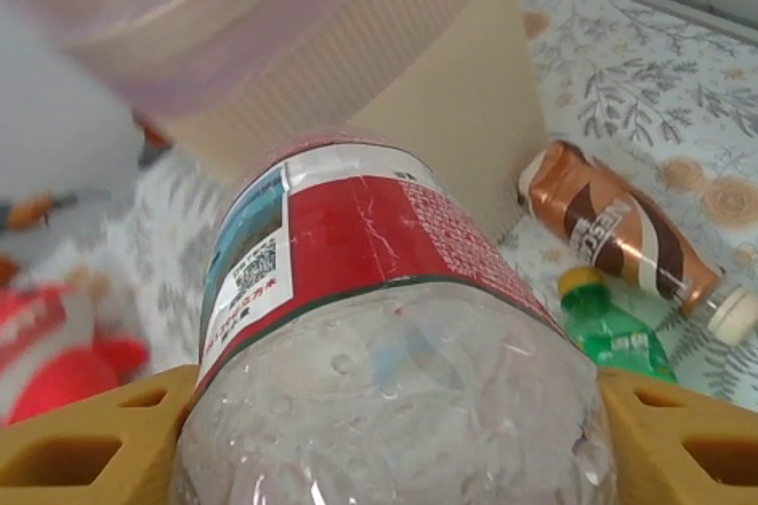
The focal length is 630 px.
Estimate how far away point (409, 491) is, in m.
0.060
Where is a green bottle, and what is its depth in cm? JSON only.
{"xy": [609, 332], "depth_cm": 35.2}
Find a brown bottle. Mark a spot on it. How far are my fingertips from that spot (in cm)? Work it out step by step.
Where the fingertips would meet: pixel (403, 400), depth ≈ 9.4 cm
Brown bottle: pixel (612, 226), depth ≈ 38.8 cm
Ahead = object depth - fingertip depth = 38.8 - 9.4 = 29.4 cm
Right of the fingertips ≈ 13.1 cm
Down from the fingertips ≈ 0.1 cm
Total distance = √(ahead² + right² + down²) = √(29.4² + 13.1² + 0.1²) = 32.2 cm
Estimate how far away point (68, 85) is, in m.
0.687
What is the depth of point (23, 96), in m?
0.666
